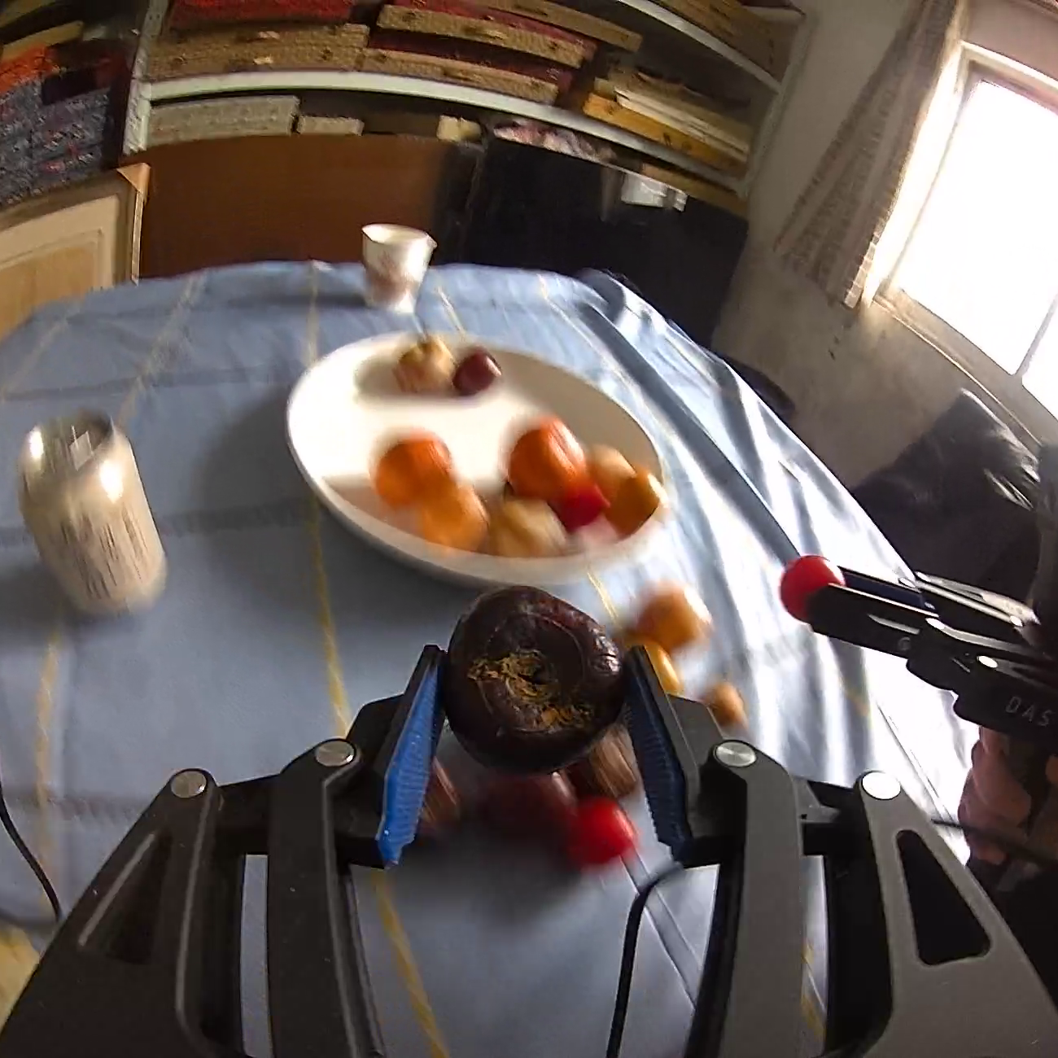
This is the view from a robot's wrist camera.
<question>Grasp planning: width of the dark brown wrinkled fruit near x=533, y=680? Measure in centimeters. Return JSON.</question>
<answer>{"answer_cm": 4.2}</answer>
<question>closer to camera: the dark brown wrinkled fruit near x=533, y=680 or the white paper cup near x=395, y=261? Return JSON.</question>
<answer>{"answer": "dark brown wrinkled fruit"}</answer>
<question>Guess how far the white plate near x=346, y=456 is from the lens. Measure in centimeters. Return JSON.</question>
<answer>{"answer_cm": 30.1}</answer>
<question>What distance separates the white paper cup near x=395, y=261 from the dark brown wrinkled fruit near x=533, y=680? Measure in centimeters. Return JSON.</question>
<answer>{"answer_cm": 48.0}</answer>
